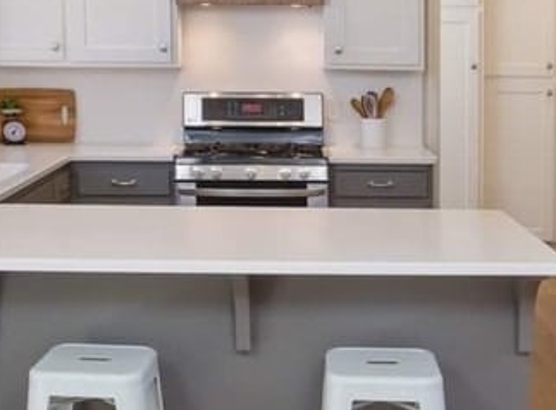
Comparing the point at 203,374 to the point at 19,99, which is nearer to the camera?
the point at 203,374

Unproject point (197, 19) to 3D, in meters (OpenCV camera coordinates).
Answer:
(-0.39, -0.89, 5.30)

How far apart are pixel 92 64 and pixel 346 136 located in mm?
1263

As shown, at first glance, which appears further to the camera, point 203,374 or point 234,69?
point 234,69

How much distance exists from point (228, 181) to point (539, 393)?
1.57 metres

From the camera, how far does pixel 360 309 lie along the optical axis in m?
2.92

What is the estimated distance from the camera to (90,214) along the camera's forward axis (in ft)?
10.5

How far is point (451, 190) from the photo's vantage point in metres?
6.92

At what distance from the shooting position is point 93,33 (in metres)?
4.98

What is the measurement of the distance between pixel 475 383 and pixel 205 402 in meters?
0.71

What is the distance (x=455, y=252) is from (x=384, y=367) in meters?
0.32

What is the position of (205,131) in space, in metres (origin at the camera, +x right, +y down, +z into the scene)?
(-0.35, -0.35, 5.28)

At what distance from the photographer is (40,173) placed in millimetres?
4281

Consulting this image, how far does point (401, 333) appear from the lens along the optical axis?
9.58 feet

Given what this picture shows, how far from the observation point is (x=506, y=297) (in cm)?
292

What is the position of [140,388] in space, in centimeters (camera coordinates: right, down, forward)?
(-32, 42, 257)

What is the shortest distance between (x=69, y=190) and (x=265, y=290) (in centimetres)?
218

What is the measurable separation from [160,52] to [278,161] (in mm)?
731

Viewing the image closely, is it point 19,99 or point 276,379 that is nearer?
point 276,379

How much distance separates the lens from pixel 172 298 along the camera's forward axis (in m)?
2.90

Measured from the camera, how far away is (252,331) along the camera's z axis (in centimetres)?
290
